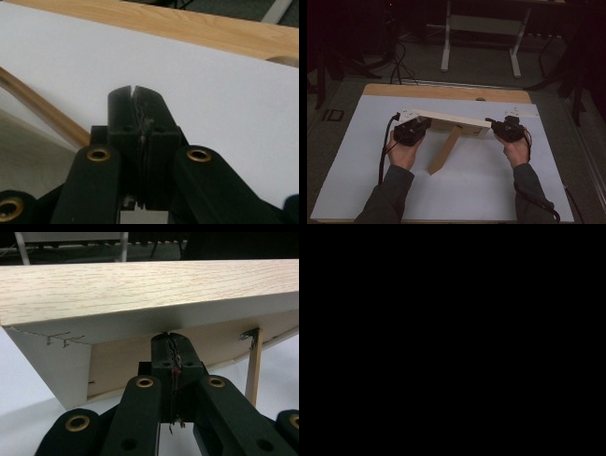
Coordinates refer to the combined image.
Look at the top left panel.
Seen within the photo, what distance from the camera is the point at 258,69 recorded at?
0.316 m

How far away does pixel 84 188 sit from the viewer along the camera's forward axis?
2.36 inches

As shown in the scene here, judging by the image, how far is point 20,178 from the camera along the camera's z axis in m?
0.083

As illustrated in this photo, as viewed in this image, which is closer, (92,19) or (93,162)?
(93,162)

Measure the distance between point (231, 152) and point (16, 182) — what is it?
0.657 ft

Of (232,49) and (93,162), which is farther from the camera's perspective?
(232,49)

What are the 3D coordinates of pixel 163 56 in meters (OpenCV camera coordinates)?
(0.016, -0.068, 0.345)

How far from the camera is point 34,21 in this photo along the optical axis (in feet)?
1.436

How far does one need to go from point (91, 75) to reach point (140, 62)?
6.1 centimetres

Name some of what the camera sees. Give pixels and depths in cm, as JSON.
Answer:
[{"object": "bare white sheet", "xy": [250, 113], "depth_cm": 27.8}]

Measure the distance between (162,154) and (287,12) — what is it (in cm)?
163.1

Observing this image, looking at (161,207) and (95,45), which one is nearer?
(161,207)

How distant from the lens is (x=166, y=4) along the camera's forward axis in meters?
1.625

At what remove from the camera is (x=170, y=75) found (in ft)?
1.054

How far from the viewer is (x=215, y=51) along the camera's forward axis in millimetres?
343

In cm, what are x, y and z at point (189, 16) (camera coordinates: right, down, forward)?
(5.9, -14.6, 43.4)

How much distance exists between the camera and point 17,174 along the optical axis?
8.2cm

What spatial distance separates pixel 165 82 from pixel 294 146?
13.3 cm
